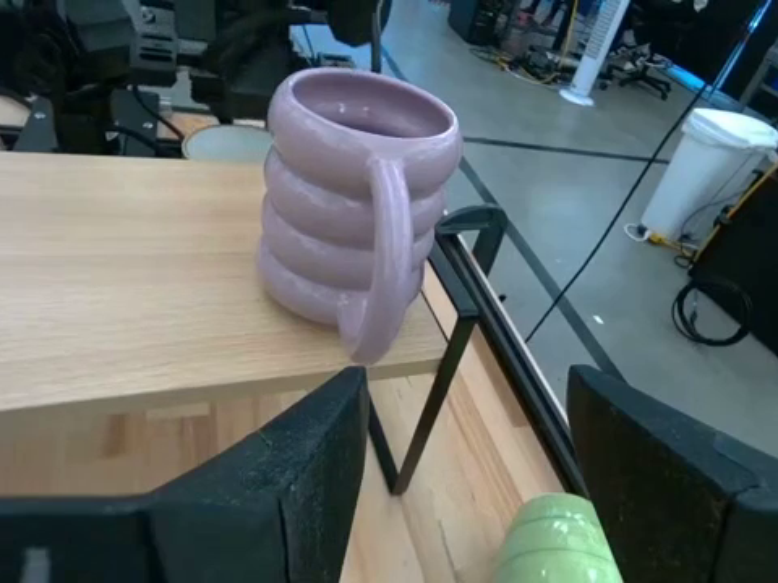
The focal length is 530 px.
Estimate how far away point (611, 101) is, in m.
4.39
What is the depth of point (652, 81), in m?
4.87
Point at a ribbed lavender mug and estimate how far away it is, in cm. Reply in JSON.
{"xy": [365, 154], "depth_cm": 20.0}
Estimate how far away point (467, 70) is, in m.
4.03
